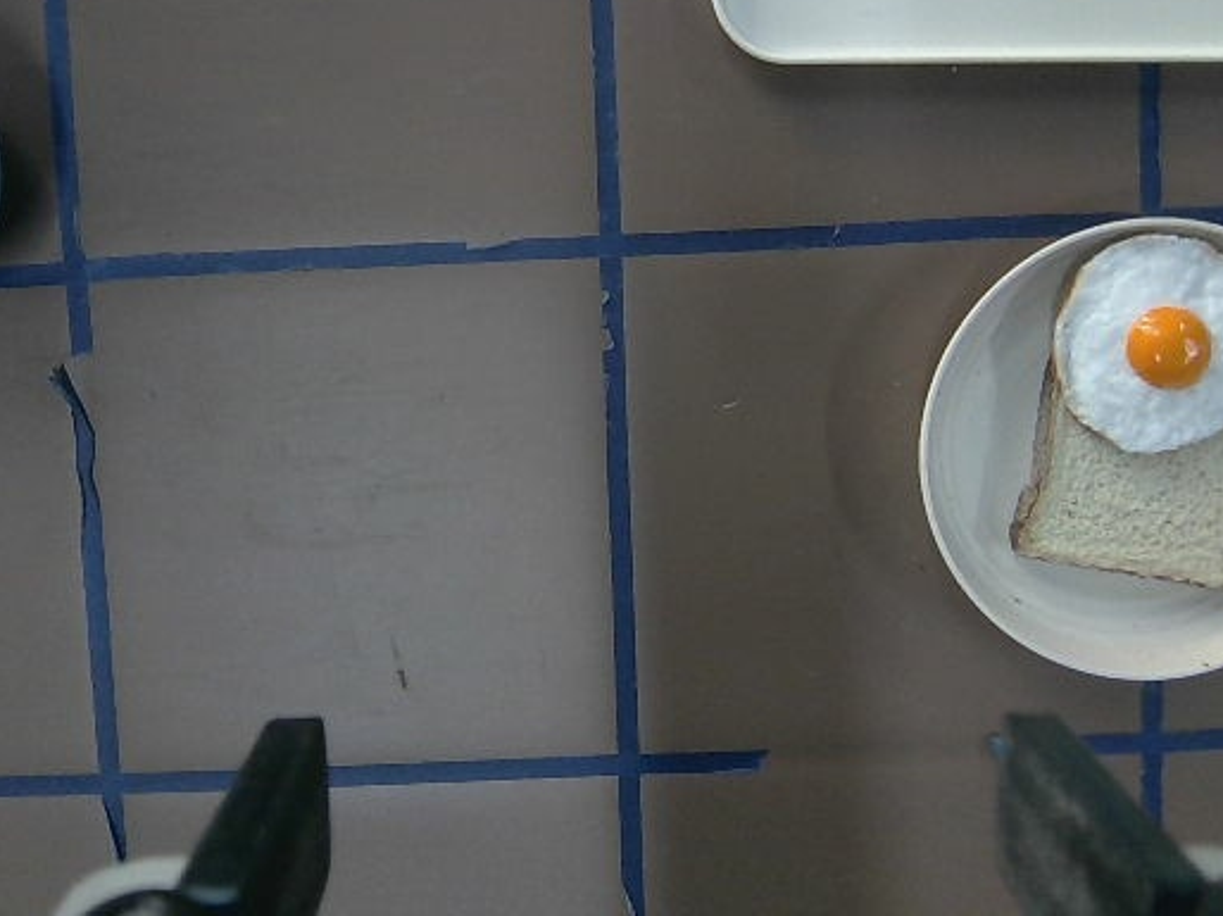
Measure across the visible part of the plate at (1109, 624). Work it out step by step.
Physical size: about 19.8 cm
Edge pixels: (1120, 222), (1120, 676)
Size in pixels = 676 - 222 = 454 px
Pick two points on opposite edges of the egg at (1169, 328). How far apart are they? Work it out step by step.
Physical size: about 9.0 cm
Edge pixels: (1104, 434), (1217, 252)
Size in pixels = sqrt((1217 - 1104)^2 + (434 - 252)^2) = 214 px
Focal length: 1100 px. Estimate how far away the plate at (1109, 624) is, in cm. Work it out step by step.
Distance from the camera = focal length * physical size / size in pixels = 1100 * 19.8 / 454 = 48.0 cm
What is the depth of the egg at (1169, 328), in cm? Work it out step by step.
Distance from the camera = focal length * physical size / size in pixels = 1100 * 9.0 / 214 = 46.3 cm
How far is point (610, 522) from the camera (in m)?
0.499
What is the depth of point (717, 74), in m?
0.483
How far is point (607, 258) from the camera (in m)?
0.490
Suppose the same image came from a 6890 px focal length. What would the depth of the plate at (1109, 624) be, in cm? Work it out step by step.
Distance from the camera = focal length * physical size / size in pixels = 6890 * 19.8 / 454 = 300.5 cm
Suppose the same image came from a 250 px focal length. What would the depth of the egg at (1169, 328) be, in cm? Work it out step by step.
Distance from the camera = focal length * physical size / size in pixels = 250 * 9.0 / 214 = 10.5 cm
